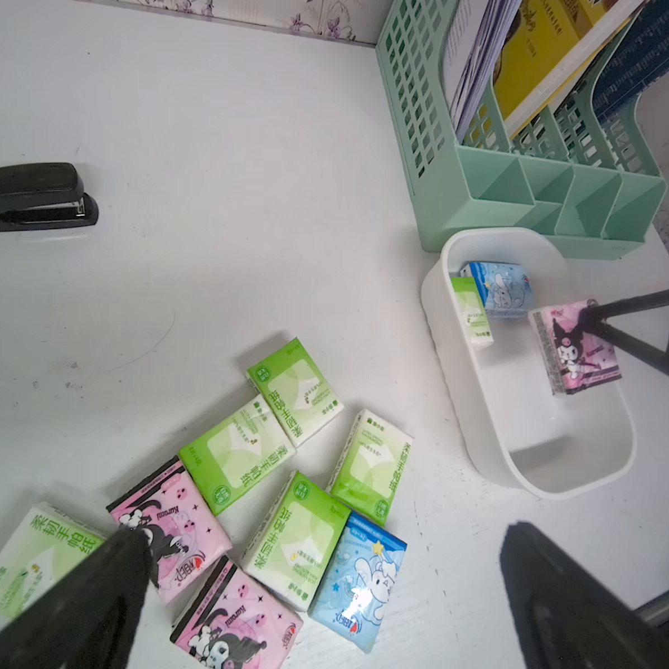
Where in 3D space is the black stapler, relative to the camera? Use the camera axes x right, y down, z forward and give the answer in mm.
[-245, -96, 292]

